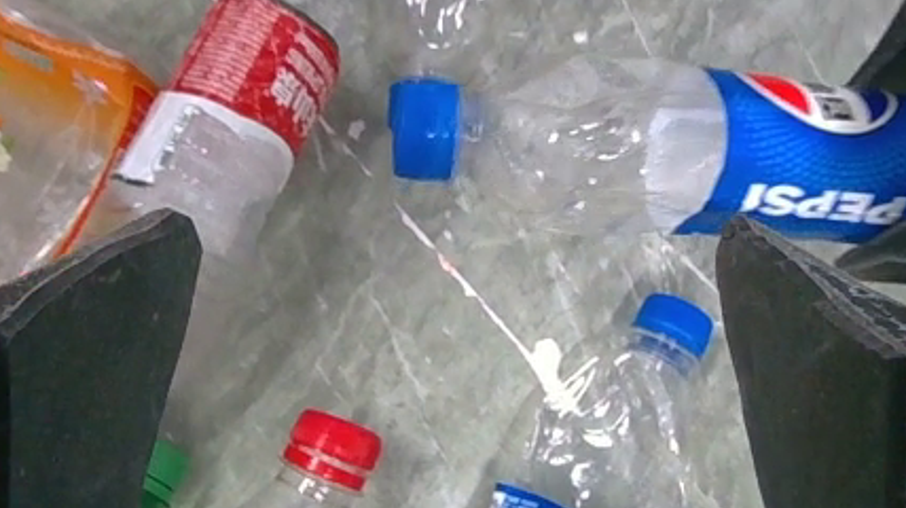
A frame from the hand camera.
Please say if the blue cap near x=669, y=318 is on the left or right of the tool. Right
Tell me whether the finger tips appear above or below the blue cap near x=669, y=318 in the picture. Above
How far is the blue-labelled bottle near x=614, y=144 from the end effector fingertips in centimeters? 12.4 centimetres
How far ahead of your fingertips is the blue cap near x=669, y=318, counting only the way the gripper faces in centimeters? 8.8 centimetres
